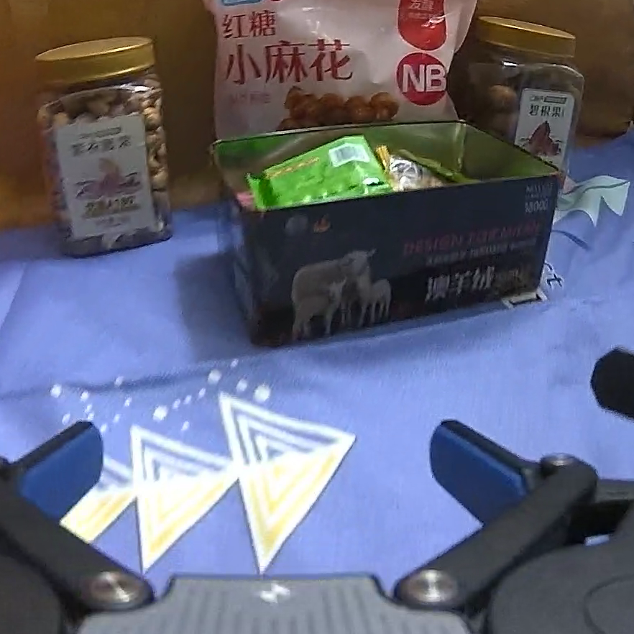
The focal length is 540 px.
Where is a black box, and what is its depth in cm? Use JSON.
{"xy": [314, 270], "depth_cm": 27.6}
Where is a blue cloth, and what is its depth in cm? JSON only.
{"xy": [230, 438], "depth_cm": 24.0}
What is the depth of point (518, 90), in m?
0.384
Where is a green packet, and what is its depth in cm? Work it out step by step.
Location: (341, 170)
Endpoints: (248, 181), (380, 163)
Size in pixels = √((380 − 248)² + (181 − 163)²) = 133 px
Physical size ≈ 8.3 cm
Depth = focal length × physical size / size in pixels = 540 × 8.3 / 133 = 33.7 cm
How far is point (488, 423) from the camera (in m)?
0.240
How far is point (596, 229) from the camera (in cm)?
39.6
